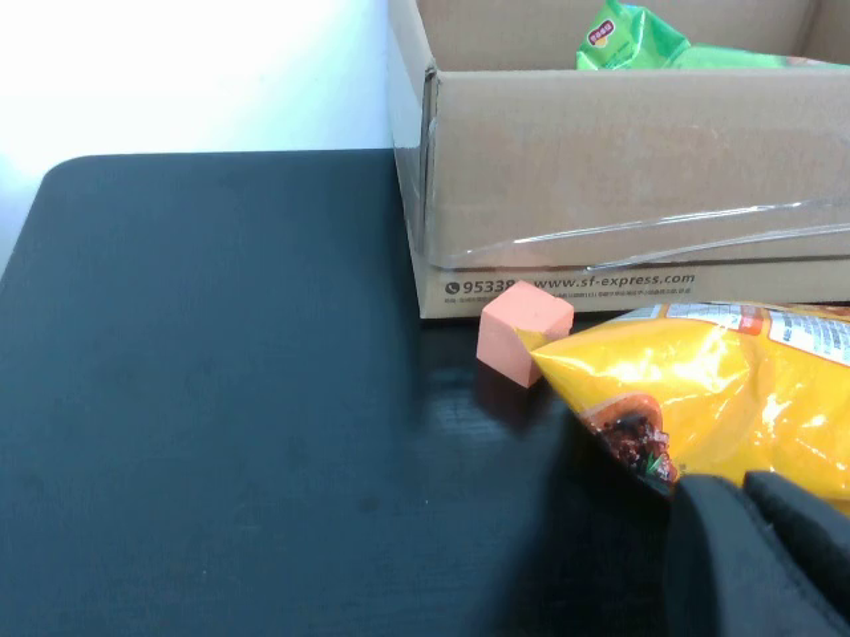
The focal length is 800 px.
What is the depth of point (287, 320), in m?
0.46
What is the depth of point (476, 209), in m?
0.41
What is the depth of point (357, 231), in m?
0.54
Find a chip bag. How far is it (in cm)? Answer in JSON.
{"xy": [727, 390], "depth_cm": 29.4}
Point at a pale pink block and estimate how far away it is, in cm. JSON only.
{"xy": [526, 308], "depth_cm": 42.2}
